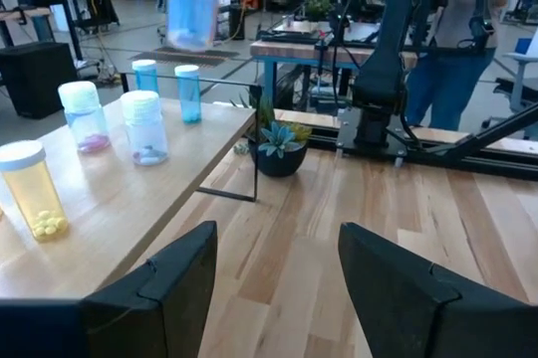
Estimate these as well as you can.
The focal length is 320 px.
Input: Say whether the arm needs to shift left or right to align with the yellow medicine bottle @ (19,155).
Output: left
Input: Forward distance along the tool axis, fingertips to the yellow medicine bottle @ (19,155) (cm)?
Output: about 8.3 cm
